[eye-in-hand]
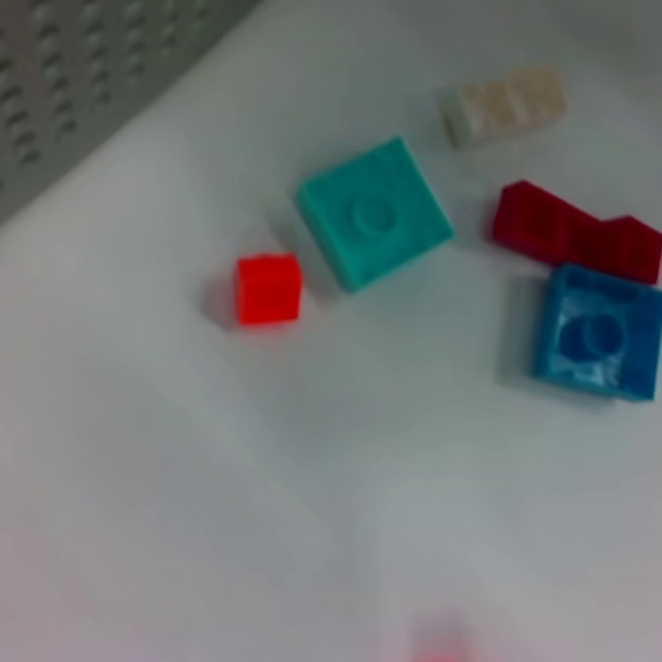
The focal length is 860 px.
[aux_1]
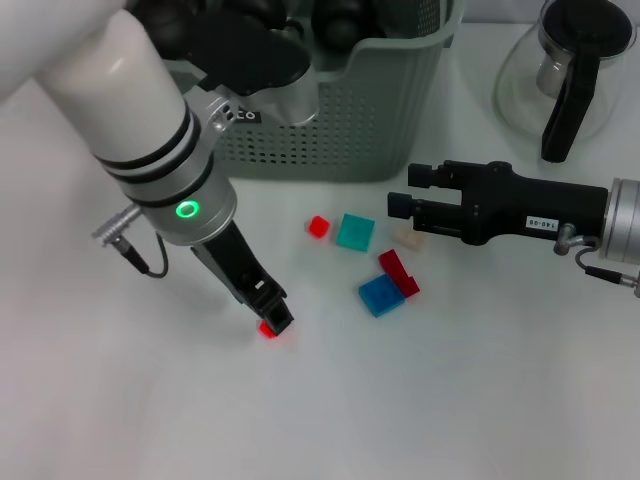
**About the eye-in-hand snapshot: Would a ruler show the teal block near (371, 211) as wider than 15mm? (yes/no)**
yes

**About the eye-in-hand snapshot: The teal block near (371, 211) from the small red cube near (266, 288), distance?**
37mm

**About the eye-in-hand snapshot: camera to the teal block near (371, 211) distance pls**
230mm or so.

